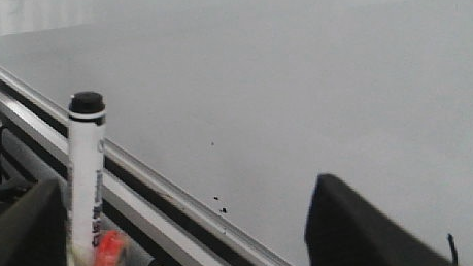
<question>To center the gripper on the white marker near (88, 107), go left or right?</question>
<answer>Left.</answer>
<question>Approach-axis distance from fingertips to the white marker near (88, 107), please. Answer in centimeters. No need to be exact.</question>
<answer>Roughly 7 cm.</answer>
